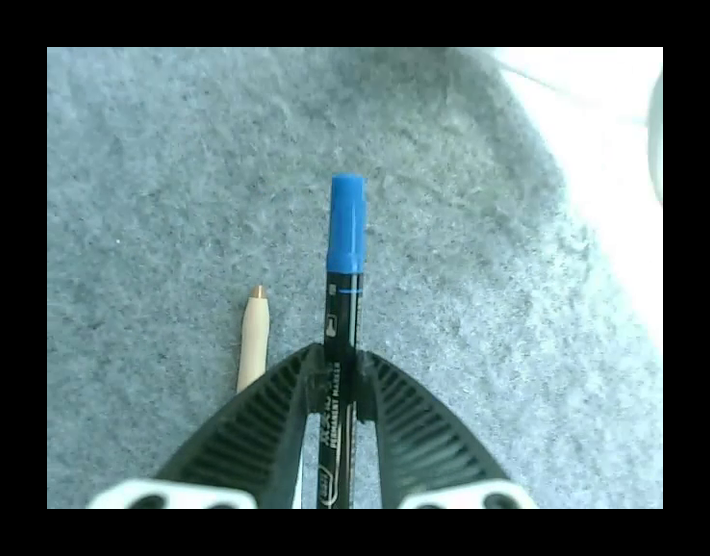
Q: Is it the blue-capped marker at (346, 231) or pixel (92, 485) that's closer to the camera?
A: the blue-capped marker at (346, 231)
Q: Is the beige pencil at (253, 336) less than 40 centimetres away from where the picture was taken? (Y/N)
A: Y
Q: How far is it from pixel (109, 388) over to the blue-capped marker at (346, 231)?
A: 13.1 centimetres
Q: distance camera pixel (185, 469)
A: 8.0 centimetres
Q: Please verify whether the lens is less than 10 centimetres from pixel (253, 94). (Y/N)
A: N
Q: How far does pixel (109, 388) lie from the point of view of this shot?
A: 17.8 centimetres
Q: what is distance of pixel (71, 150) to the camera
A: 17.8 centimetres
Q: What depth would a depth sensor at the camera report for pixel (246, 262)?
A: 18.8 centimetres
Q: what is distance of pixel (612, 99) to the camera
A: 22.0 centimetres
